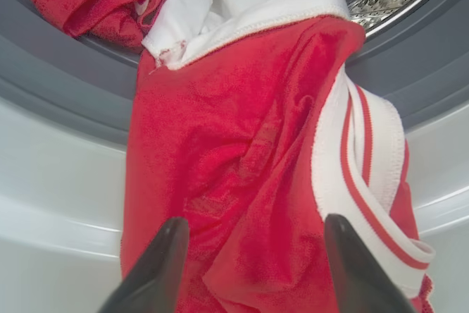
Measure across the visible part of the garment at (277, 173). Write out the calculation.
Actual size ~ 12.9 cm
Edges: (126, 188), (407, 161)
Size in pixels = sqrt((407 - 126)**2 + (188 - 161)**2) = 282 px
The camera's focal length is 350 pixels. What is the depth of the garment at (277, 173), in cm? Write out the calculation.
Distance = focal length * actual size / size in pixels = 350 * 12.9 / 282 = 16.0 cm
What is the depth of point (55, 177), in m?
0.195
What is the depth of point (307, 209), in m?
0.133
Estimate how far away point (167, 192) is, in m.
0.159
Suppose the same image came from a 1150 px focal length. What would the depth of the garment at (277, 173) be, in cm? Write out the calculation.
Distance = focal length * actual size / size in pixels = 1150 * 12.9 / 282 = 52.6 cm
